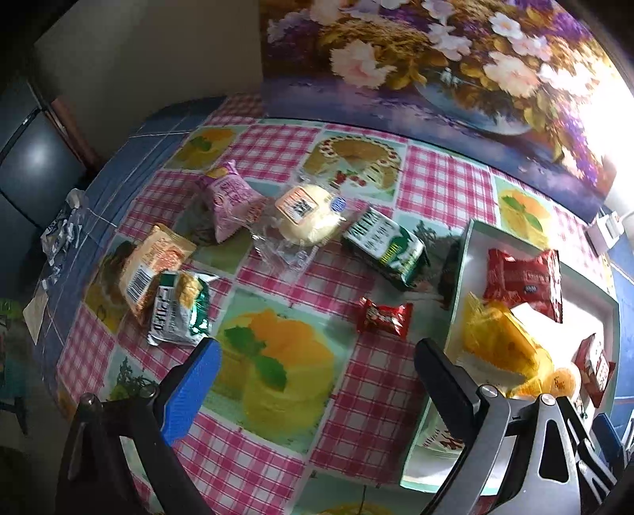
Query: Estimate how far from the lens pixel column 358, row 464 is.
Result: Pixel column 358, row 464 appears at a camera distance of 146 mm.
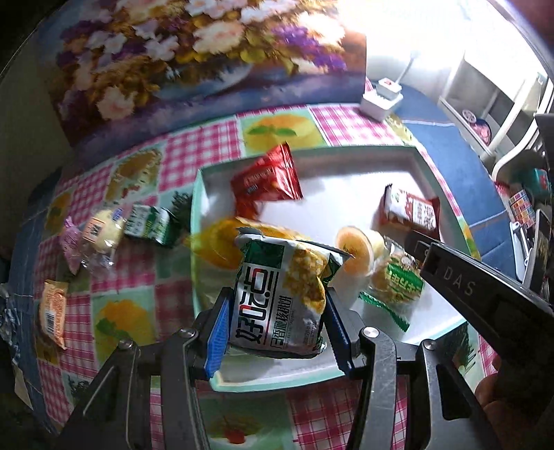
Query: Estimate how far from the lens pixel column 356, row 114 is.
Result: Pixel column 356, row 114 appears at a camera distance of 304 mm.
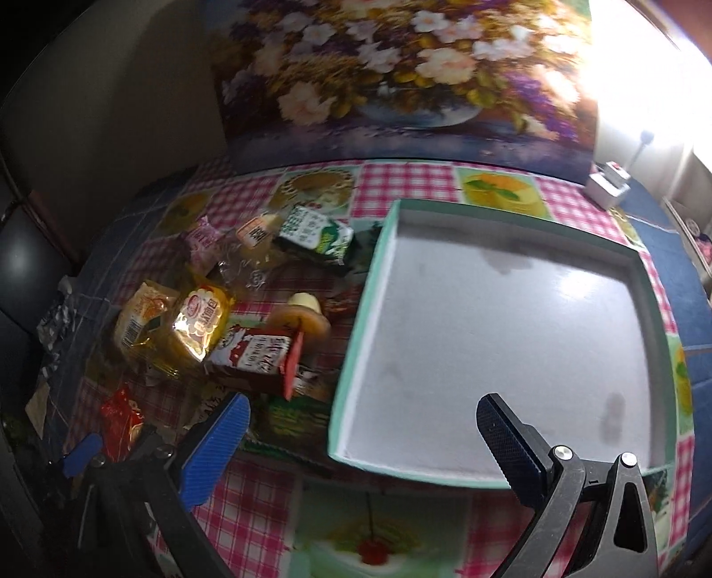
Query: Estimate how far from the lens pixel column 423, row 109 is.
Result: Pixel column 423, row 109 appears at a camera distance of 286 mm.
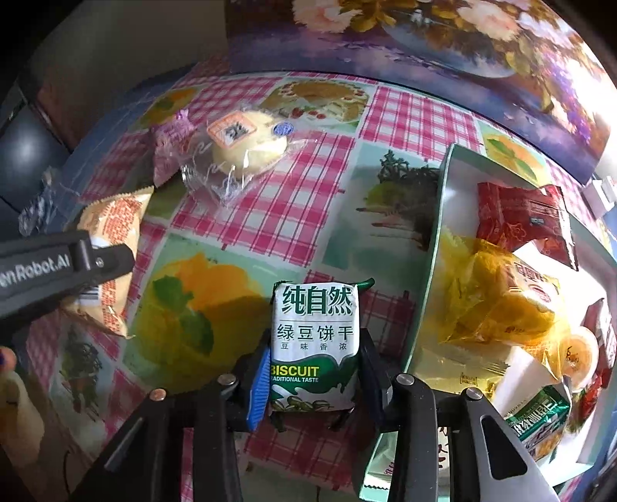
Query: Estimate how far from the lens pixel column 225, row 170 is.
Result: Pixel column 225, row 170 appears at a camera distance of 140 mm.
